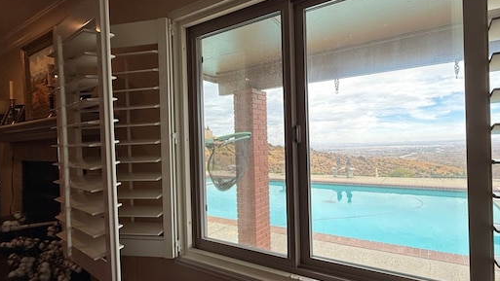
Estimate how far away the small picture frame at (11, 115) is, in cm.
277.9
